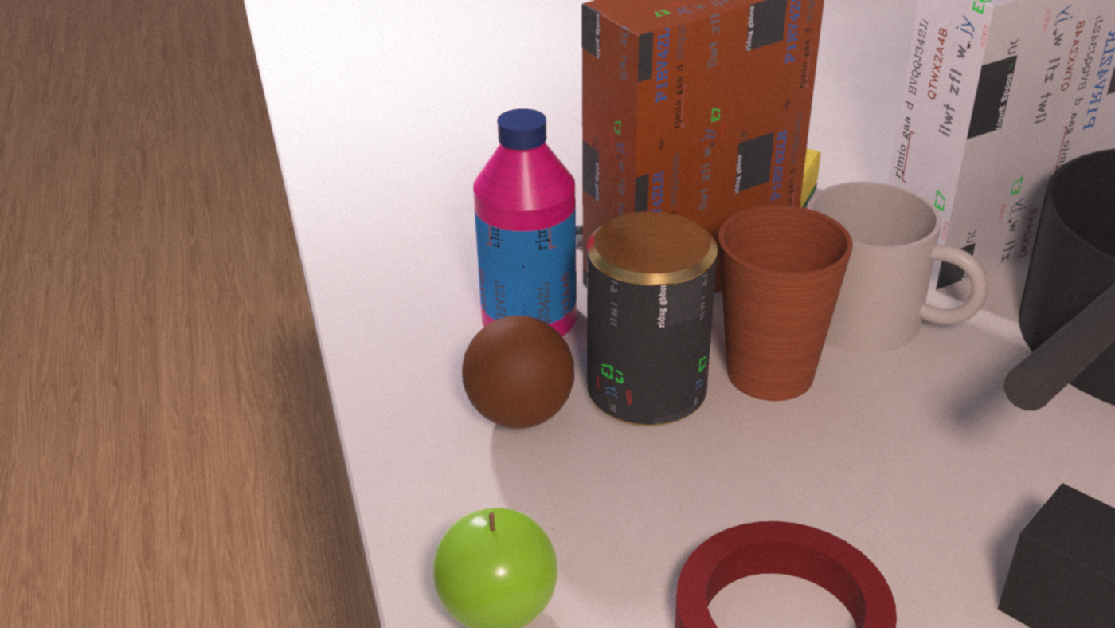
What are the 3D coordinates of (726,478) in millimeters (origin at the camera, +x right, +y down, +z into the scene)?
(96, 93, 677)

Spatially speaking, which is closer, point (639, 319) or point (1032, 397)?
point (1032, 397)

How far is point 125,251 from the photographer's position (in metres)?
2.273

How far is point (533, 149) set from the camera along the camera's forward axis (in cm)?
72.0

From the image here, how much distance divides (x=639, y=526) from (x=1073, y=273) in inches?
11.91

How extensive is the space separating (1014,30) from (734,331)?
250mm

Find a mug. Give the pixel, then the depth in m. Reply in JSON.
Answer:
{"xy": [890, 274], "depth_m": 0.733}

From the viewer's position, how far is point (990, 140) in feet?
2.517

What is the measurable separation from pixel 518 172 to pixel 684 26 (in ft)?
0.426

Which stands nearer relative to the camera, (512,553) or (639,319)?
(512,553)

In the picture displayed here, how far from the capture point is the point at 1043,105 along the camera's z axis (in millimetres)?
776

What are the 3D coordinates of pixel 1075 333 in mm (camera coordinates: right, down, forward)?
(257, 10, 591)

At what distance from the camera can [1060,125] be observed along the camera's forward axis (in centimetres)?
79.6

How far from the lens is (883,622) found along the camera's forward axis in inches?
22.12

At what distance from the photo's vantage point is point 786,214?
724mm

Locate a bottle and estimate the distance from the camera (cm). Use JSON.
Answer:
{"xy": [526, 226], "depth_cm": 72.8}

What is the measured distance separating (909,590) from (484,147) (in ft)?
1.778

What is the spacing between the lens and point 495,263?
2.461 feet

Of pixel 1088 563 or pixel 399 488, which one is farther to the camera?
pixel 399 488
